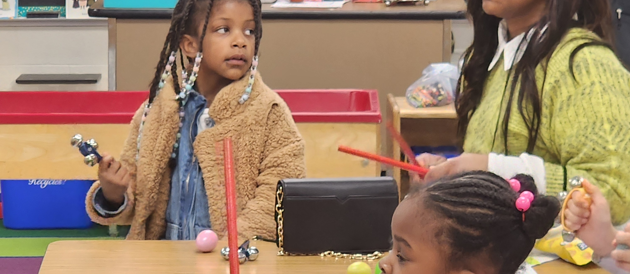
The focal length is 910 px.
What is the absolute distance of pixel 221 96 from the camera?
7.16 ft

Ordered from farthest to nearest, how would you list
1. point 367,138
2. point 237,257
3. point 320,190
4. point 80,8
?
point 80,8, point 367,138, point 320,190, point 237,257

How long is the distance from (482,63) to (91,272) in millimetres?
981

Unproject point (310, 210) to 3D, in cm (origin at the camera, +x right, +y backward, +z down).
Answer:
(-1, -196, 16)

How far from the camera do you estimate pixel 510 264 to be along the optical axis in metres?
1.28

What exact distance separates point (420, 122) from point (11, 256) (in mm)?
1737

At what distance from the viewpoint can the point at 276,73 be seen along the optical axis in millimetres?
3892

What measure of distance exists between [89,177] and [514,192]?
2.03 metres

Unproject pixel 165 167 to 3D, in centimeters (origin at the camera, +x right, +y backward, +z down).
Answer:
(-36, -222, 7)

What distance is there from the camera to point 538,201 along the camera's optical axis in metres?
1.29

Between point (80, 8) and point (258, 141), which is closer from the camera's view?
point (258, 141)

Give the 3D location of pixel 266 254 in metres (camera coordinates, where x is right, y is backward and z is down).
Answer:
(-0.11, -2.01, 0.26)

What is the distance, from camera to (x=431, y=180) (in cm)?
134

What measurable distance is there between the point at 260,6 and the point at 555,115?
83 cm

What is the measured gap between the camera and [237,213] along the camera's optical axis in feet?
7.09

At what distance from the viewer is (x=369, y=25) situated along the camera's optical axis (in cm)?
383

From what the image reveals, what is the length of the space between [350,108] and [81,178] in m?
0.96

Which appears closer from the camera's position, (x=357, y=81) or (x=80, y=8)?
(x=357, y=81)

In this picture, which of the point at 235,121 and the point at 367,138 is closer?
the point at 235,121

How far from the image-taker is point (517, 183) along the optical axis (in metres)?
1.35

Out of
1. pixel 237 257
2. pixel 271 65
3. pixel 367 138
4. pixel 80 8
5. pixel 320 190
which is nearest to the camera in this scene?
pixel 237 257

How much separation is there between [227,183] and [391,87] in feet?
8.92

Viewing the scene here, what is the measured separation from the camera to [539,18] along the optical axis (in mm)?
1927
